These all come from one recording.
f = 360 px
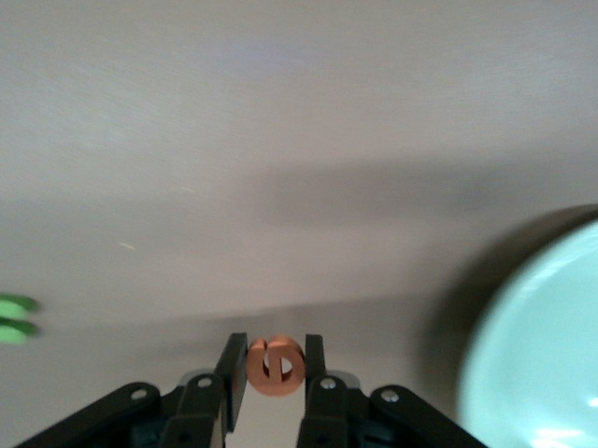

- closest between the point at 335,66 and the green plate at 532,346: the point at 335,66
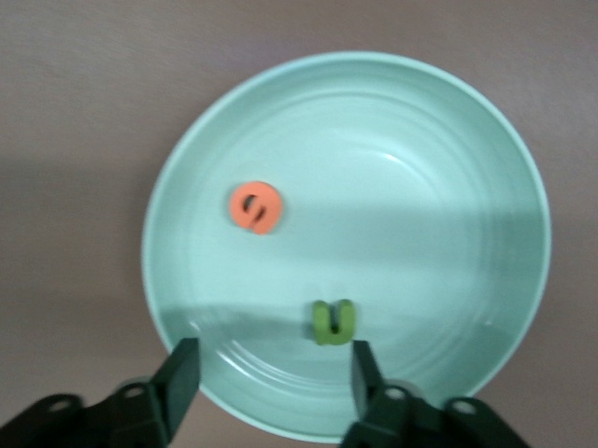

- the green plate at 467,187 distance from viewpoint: 18.5 cm
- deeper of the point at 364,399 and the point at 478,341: the point at 478,341
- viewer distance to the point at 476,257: 19.4 cm
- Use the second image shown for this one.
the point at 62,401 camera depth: 10.6 cm
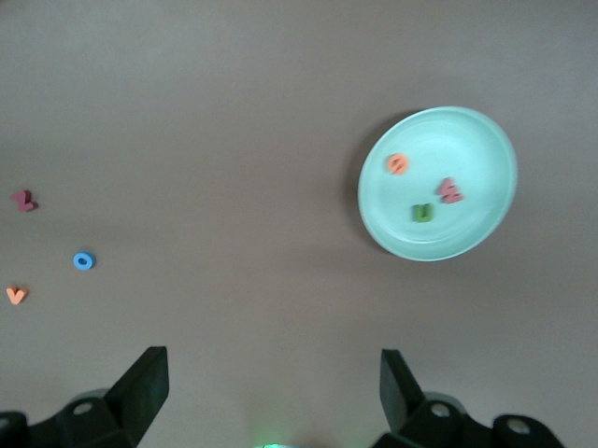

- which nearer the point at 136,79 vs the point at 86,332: the point at 136,79
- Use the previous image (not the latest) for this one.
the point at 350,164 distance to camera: 18.3 cm
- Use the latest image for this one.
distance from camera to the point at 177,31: 40.6 cm
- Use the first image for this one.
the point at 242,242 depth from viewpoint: 18.6 cm
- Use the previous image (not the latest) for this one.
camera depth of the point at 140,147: 18.1 cm
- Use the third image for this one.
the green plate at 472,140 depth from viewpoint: 44.9 cm
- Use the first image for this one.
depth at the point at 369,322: 19.8 cm
